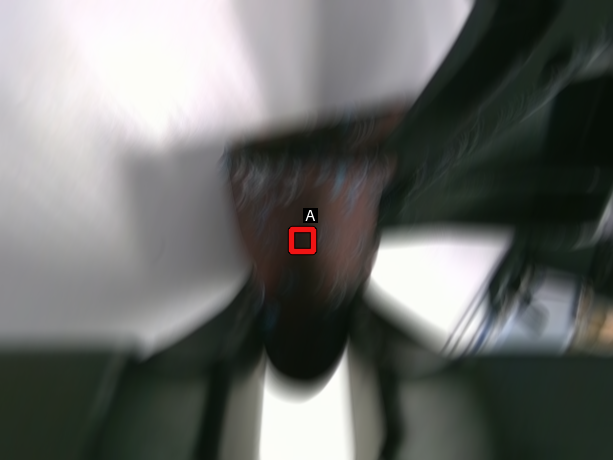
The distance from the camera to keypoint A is 3.9 inches.
